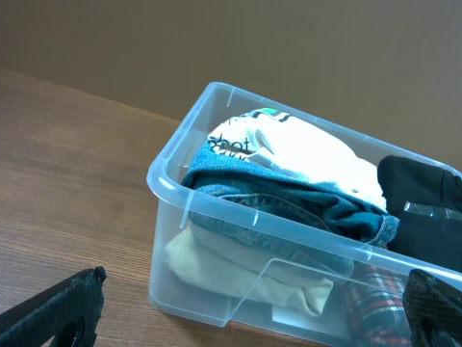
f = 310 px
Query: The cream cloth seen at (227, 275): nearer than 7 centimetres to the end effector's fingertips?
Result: Nope.
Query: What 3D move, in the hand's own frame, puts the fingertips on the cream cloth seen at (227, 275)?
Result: Left by 2.1 centimetres; down by 10.0 centimetres; forward by 10.8 centimetres.
